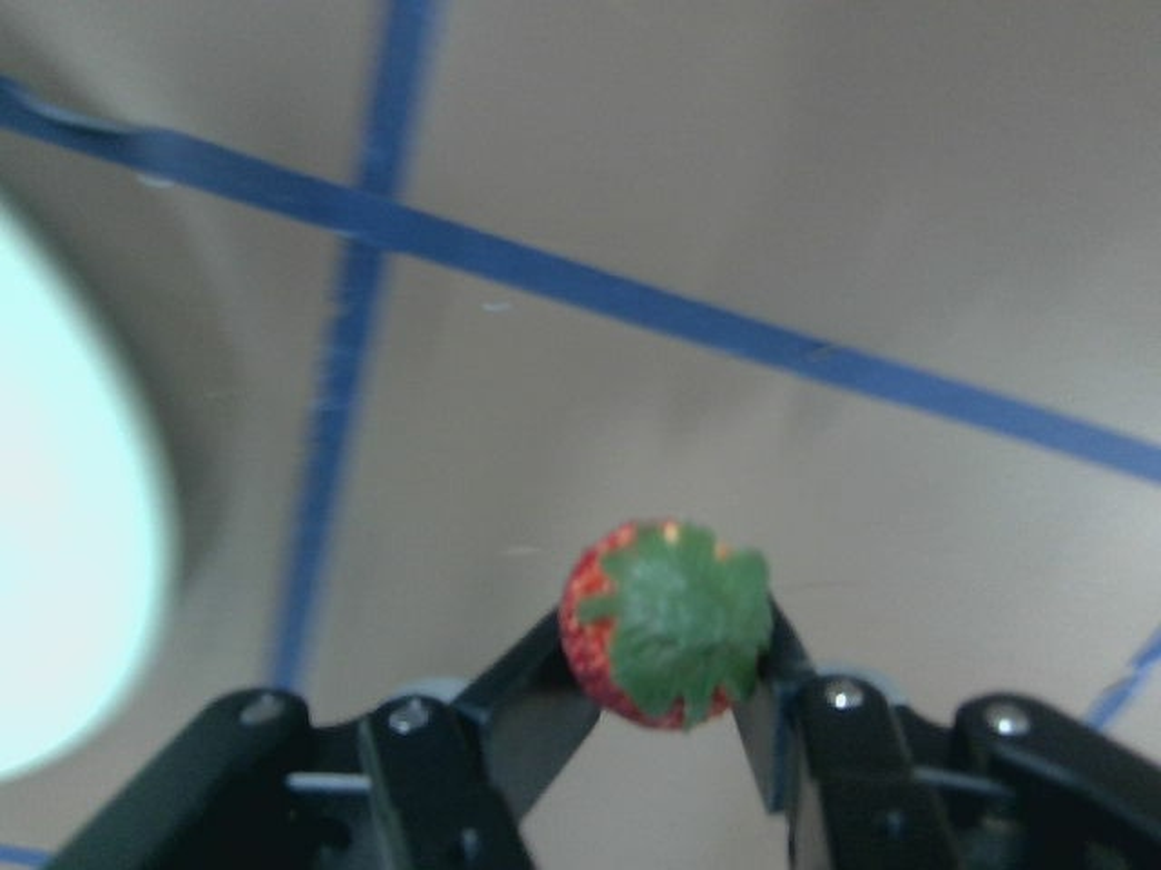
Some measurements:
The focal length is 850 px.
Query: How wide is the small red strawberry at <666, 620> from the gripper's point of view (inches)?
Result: The small red strawberry at <666, 620>: about 1.2 in.
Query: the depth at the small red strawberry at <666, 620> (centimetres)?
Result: It's 12.1 cm away.
